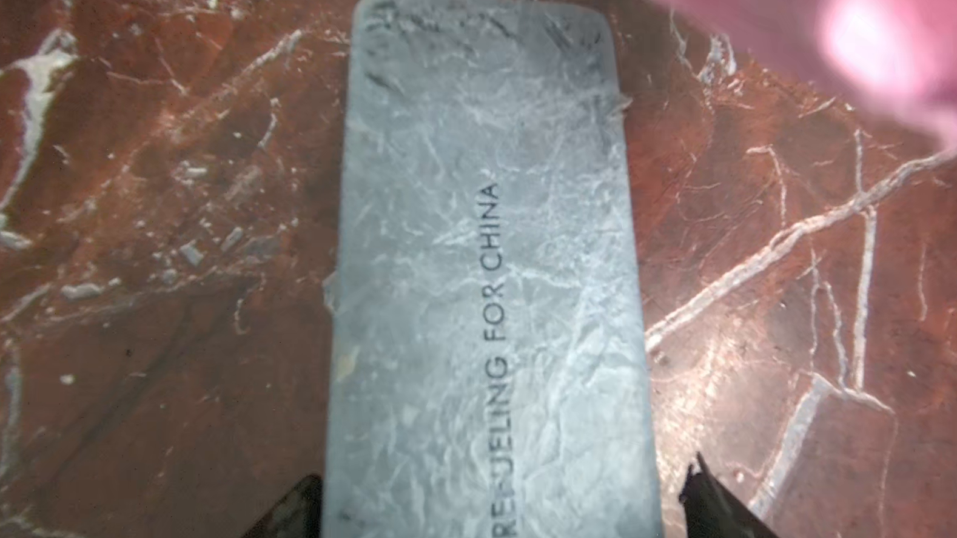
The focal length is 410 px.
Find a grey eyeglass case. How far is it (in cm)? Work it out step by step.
Pixel: (490, 276)
Edges: (329, 307), (641, 307)
Size in the image = 641 - 329 = 312 px
Real size: about 6.6 cm
Depth = focal length * real size / size in the image = 410 * 6.6 / 312 = 8.7 cm
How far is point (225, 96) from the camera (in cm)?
12.9
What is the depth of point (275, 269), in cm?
12.0
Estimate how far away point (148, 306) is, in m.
0.117
